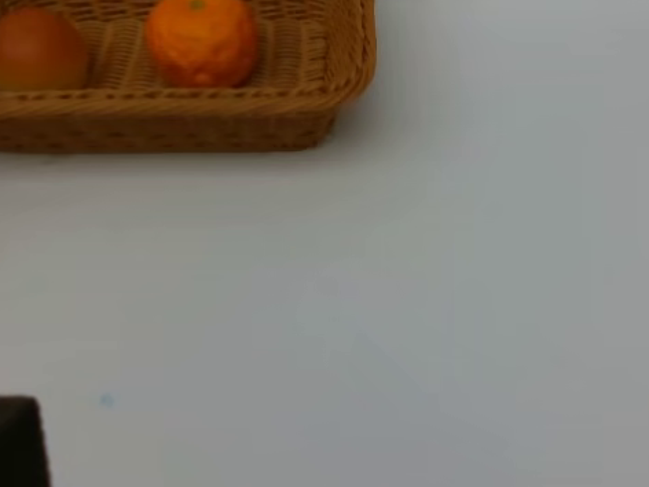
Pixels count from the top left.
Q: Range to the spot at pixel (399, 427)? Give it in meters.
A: Looking through the camera, the spot at pixel (399, 427) is about 0.416 meters away.
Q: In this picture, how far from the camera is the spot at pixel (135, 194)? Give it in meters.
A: The spot at pixel (135, 194) sits 0.533 meters from the camera.
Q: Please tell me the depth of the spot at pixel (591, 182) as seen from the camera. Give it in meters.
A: In camera coordinates, the spot at pixel (591, 182) has a depth of 0.525 meters.
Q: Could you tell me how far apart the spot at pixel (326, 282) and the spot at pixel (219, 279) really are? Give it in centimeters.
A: Measured in 3D, the distance from the spot at pixel (326, 282) to the spot at pixel (219, 279) is 6.2 centimeters.
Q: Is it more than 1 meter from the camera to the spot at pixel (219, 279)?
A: No
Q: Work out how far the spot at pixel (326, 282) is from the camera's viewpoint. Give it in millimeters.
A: The spot at pixel (326, 282) appears at a camera distance of 479 millimeters.
